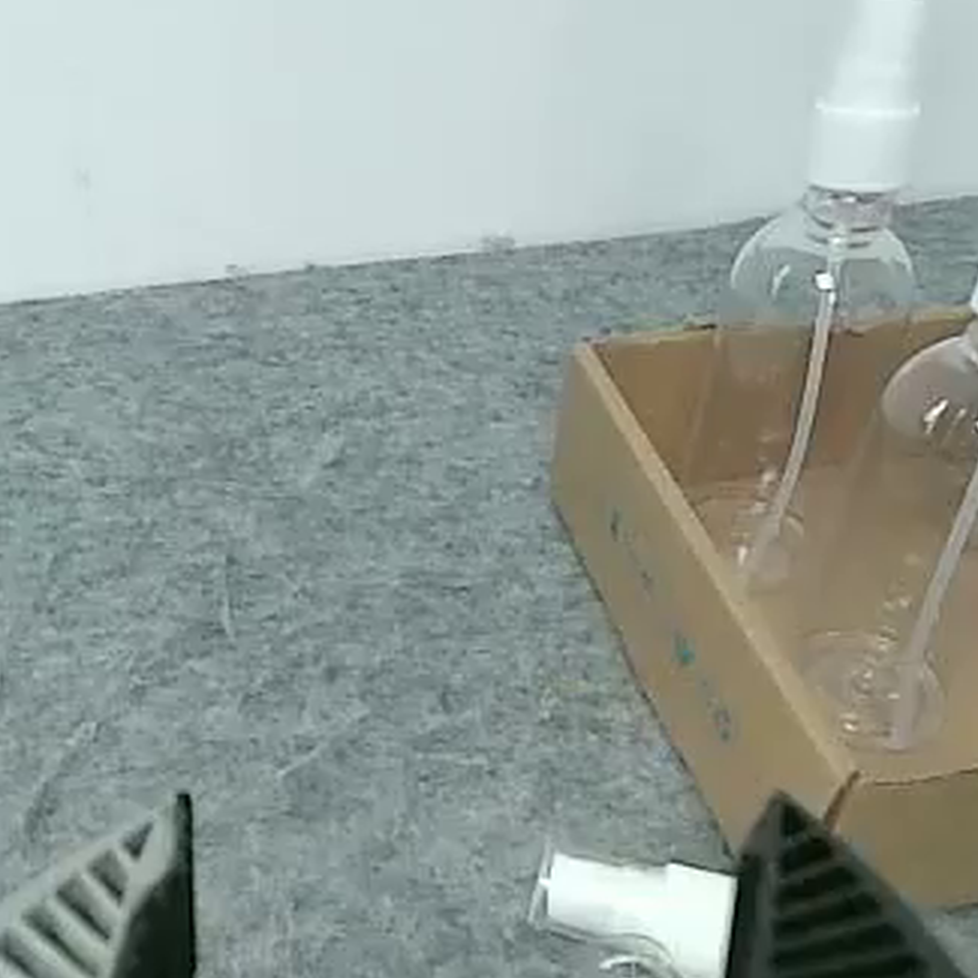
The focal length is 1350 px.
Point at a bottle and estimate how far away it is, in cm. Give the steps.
Location: (823, 272)
Endpoints: (743, 249), (904, 325)
Span in the image = sqrt((904 - 743)^2 + (325 - 249)^2) = 178 px
True span ≈ 3.8 cm
Distance from the camera = focal length * true span / span in the image = 1350 * 3.8 / 178 = 28.8 cm
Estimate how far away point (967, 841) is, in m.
0.245
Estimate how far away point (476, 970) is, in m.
0.252
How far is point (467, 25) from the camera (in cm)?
41.3
